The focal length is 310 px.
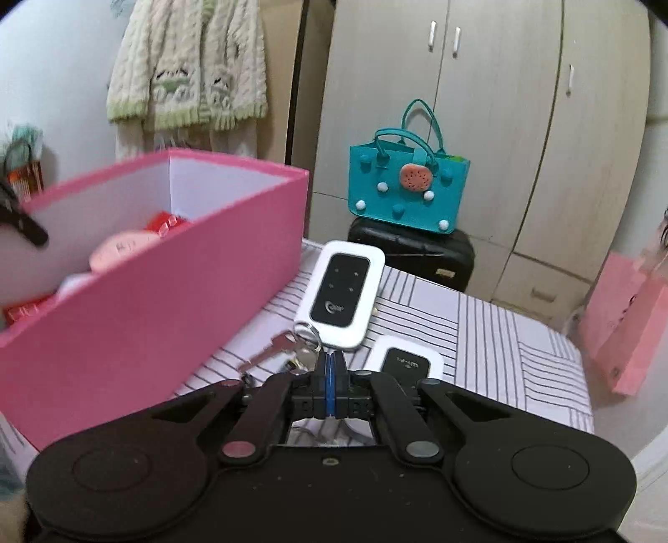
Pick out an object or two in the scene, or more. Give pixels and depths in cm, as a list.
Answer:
- pink box (158,292): 14.9 cm
- teal bag (411,183): 72.4 cm
- black case (417,250): 78.5 cm

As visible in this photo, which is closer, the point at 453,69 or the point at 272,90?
the point at 453,69

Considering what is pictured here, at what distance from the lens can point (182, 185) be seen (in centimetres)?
34.3

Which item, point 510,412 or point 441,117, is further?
point 441,117

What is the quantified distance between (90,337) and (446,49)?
3.315ft

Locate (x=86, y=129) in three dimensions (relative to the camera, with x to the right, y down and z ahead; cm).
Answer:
(-111.4, -73.9, 94.8)

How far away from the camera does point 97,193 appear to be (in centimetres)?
25.3

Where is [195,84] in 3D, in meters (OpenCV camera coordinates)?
(-0.424, -0.650, 0.756)

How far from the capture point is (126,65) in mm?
565

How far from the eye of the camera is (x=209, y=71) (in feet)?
2.566

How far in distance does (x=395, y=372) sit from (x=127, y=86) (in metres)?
0.972

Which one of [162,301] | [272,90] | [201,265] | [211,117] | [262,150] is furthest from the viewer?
[262,150]

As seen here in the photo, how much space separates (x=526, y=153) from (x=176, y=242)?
956 mm

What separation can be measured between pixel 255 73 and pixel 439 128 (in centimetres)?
65.5

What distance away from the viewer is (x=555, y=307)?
902 millimetres

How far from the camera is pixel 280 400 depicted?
0.263 ft

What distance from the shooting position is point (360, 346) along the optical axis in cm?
25.9

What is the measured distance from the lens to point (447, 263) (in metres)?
0.774
